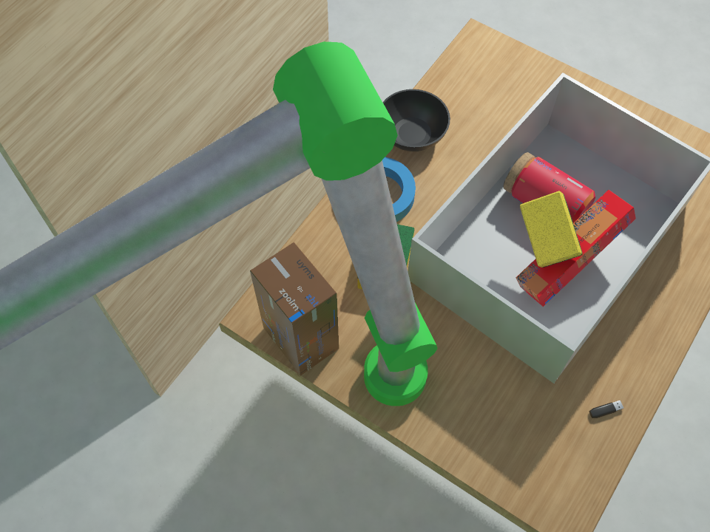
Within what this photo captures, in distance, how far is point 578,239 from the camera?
1.18m

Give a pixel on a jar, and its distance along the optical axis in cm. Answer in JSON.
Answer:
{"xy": [546, 181], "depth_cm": 122.6}

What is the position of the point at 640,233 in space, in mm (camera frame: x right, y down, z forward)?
(438, -49, 1266)

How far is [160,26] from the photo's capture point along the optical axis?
4.165 ft

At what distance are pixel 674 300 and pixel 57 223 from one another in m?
0.95

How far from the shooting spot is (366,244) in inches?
28.81

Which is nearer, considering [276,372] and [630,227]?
[630,227]

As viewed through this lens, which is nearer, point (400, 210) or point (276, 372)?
point (400, 210)

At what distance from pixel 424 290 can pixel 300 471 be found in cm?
87.6

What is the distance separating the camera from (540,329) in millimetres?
1069

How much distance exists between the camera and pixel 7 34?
101.7cm

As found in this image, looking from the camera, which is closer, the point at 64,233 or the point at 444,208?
the point at 64,233

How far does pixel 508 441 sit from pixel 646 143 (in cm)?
49.9

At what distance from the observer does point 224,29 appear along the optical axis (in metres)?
1.43

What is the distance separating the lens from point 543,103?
1.25 meters

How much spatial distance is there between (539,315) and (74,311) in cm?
136.0

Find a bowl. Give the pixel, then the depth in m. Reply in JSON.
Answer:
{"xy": [417, 119], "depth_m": 1.366}

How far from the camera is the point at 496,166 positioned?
1.25 m

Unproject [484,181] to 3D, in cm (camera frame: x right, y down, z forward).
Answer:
(19.4, -12.7, 124.0)
